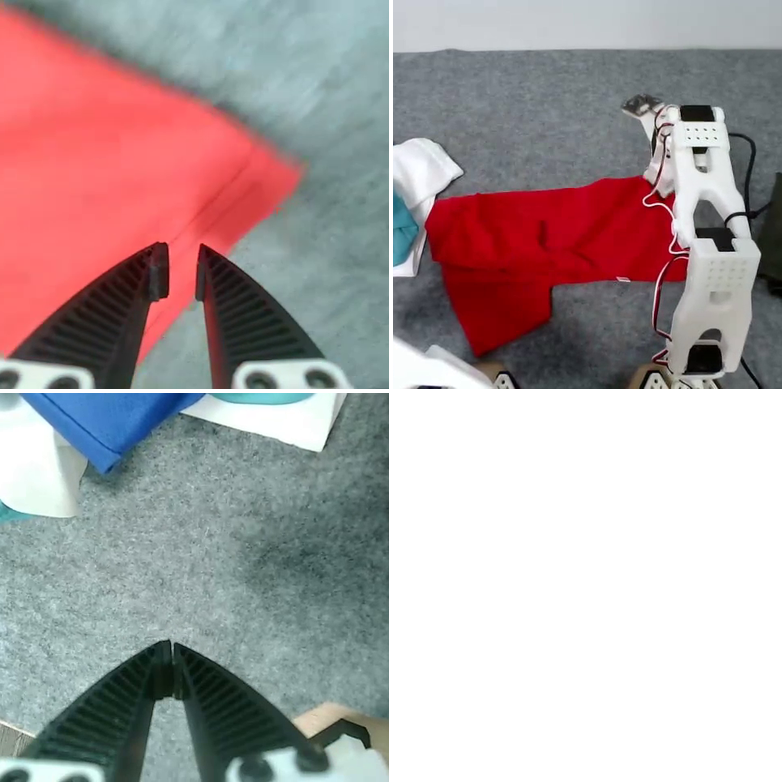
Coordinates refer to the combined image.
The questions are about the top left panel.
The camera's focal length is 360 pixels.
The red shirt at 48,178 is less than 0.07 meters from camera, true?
nope
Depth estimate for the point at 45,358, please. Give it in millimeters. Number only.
77
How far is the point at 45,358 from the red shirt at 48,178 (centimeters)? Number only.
8.0
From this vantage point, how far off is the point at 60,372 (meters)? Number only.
0.071
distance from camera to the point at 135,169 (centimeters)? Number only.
13.8
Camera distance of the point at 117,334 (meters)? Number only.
0.088
